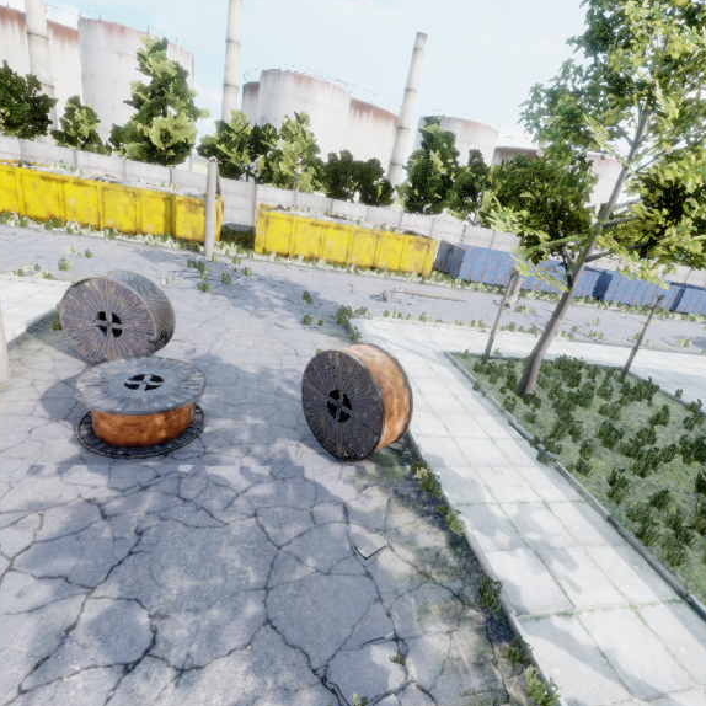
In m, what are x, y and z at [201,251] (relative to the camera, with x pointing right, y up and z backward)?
(-8.44, 5.67, -22.13)

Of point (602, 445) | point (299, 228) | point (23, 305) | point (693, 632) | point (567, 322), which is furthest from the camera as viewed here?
point (299, 228)

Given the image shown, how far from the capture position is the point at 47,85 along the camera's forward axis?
1859 inches

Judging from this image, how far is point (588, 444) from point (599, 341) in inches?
488

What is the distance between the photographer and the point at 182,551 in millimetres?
5214

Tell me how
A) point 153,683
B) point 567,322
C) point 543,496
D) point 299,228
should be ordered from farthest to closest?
point 299,228, point 567,322, point 543,496, point 153,683

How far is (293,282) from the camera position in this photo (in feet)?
63.8

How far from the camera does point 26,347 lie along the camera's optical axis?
929 centimetres

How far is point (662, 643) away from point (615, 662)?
905 mm

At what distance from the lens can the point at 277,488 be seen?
652 centimetres

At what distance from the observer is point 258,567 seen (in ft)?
17.0

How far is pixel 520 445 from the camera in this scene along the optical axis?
29.7 ft

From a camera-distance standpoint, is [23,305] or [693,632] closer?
[693,632]

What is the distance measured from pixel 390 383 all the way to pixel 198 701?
4.61m

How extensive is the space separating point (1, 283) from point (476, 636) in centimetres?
1580

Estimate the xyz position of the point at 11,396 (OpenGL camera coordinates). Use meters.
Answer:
(-6.38, -0.81, -7.55)

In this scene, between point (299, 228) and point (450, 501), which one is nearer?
point (450, 501)

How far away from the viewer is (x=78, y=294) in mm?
8472

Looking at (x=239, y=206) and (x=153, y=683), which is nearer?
(x=153, y=683)

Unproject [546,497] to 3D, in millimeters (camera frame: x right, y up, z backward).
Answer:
(3729, -2773, -7491)

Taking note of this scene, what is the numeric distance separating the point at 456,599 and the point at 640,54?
9.94m

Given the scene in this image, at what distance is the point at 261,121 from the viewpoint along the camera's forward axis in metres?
55.9

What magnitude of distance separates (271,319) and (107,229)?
1465 cm
